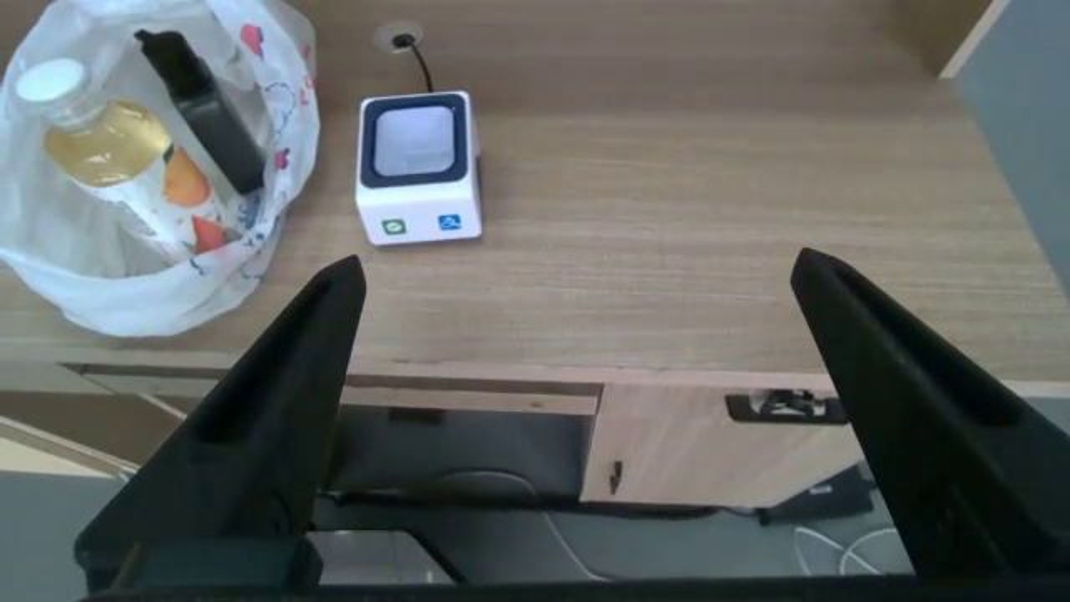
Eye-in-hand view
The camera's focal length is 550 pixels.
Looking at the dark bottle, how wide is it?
3.7 cm

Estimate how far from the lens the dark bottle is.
42.8 cm

